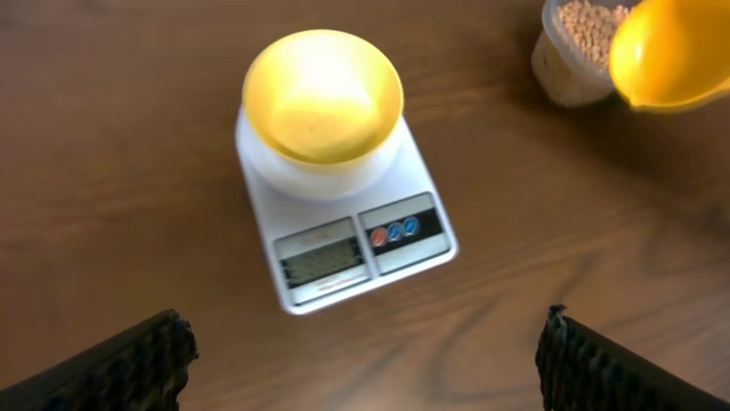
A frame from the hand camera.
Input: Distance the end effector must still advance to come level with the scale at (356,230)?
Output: Estimated 7.9 in.
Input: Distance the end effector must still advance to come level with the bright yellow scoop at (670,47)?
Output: Estimated 6.5 in.
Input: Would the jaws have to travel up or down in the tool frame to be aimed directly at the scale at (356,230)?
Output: Shift down.
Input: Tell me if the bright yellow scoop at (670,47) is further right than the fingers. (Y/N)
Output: Y
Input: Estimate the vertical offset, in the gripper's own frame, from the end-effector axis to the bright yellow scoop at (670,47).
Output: Shift 2.4 in up.
